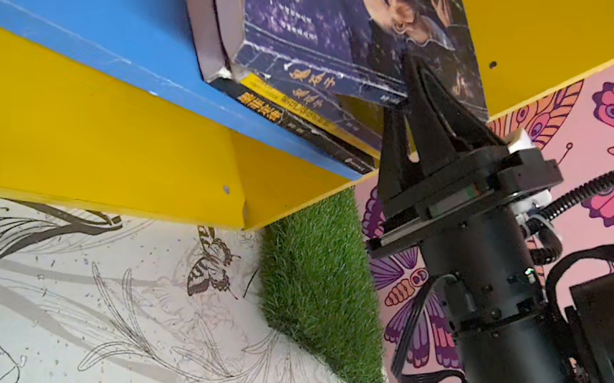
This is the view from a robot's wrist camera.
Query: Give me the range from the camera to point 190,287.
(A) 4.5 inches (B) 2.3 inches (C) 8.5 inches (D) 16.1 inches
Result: D
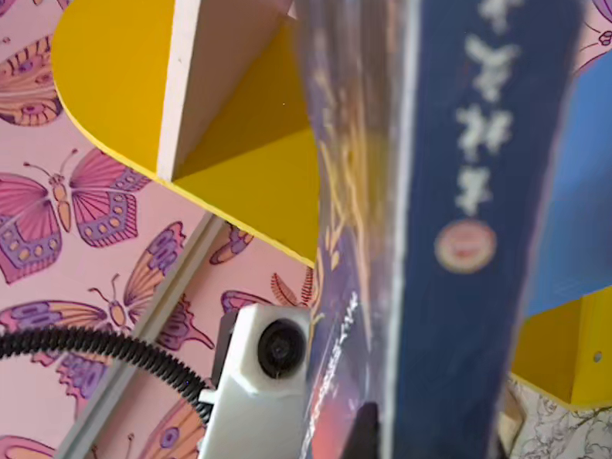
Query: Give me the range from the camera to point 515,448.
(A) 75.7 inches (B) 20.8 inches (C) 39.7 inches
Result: B
